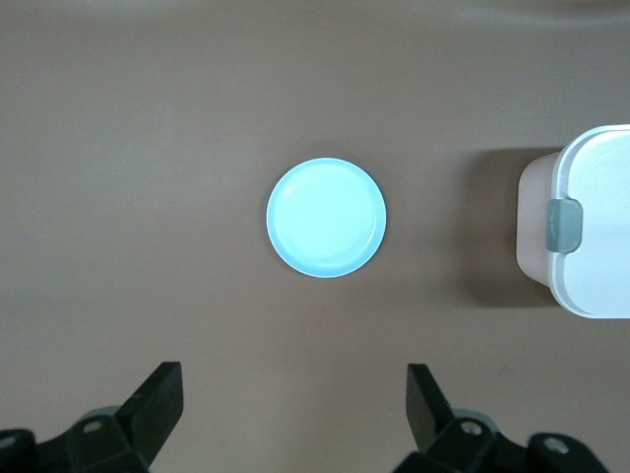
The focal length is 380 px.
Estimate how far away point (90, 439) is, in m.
0.10
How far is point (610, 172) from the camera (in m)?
0.45
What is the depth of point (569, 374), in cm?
64.1
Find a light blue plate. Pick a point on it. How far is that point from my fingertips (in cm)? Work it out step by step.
Where the fingertips would meet: at (294, 385), depth ≈ 16.4 cm
Light blue plate: at (327, 219), depth ≈ 60.0 cm
Forward = object depth - fingertip depth = 60.0 - 16.4 = 43.6 cm
Right of the fingertips ≈ 2.5 cm
Down from the fingertips ≈ -9.6 cm
Straight-line distance = √(forward² + right² + down²) = √(43.6² + 2.5² + (-9.6)²) = 44.7 cm
